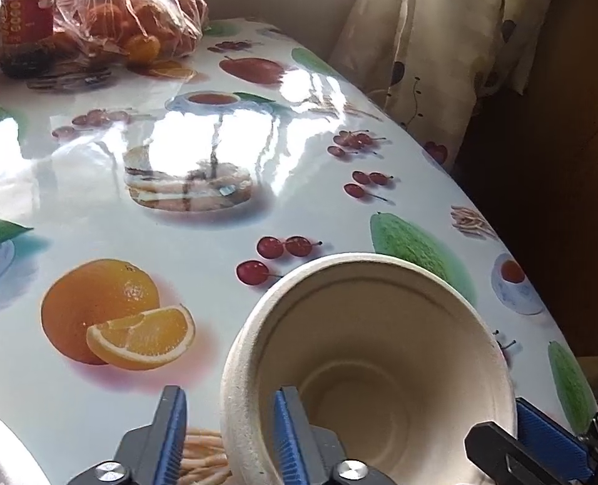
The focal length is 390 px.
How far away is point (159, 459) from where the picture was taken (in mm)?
72

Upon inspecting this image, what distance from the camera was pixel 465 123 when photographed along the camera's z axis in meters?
0.589

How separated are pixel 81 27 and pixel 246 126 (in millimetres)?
239

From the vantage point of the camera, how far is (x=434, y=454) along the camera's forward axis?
0.154 metres

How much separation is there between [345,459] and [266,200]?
0.218 metres

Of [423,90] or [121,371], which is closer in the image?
[121,371]

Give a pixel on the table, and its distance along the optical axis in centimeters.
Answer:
(104,181), 24.0 centimeters

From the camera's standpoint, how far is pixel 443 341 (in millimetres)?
170

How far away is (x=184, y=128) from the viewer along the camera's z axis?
0.313 metres

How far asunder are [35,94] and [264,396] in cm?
35.2

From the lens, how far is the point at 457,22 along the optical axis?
50.4 cm

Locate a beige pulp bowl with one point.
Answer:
[373, 381]

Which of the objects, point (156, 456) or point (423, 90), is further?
point (423, 90)

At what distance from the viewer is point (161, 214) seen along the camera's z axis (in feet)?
0.773

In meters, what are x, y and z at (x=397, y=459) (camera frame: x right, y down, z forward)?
(0.052, 0.101, 0.161)

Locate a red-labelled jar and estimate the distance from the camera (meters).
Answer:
(29, 19), 0.271 meters

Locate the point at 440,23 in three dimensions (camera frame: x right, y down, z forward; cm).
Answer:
(23.6, -35.0, 51.3)

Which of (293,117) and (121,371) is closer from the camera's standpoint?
(121,371)

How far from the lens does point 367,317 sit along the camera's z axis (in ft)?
0.571

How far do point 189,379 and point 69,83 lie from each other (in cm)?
32.9
